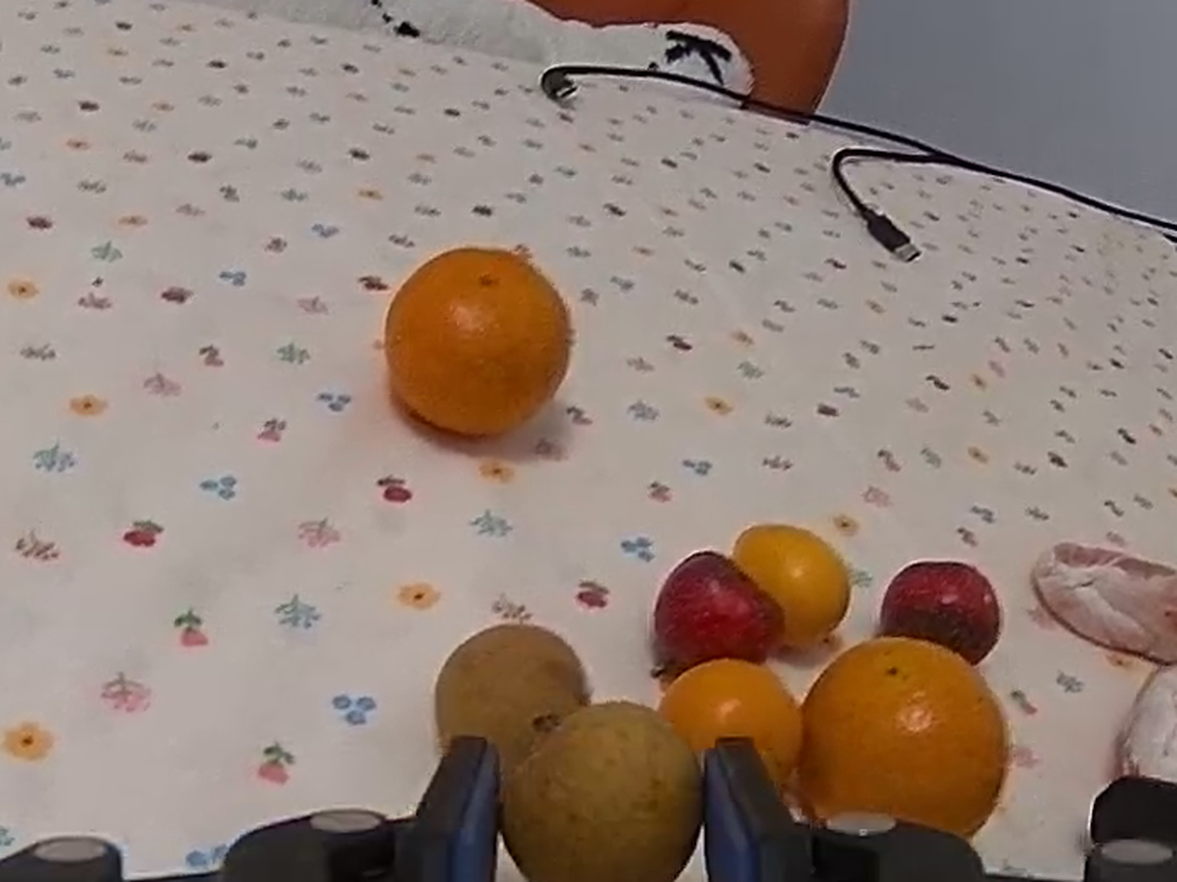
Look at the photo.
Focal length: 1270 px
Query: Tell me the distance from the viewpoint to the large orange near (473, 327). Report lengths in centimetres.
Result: about 26.6 centimetres
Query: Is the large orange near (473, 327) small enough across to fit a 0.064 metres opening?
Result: yep
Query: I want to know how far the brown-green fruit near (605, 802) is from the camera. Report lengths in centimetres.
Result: about 14.6 centimetres
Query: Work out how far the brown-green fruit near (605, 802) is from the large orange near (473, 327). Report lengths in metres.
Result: about 0.141 metres
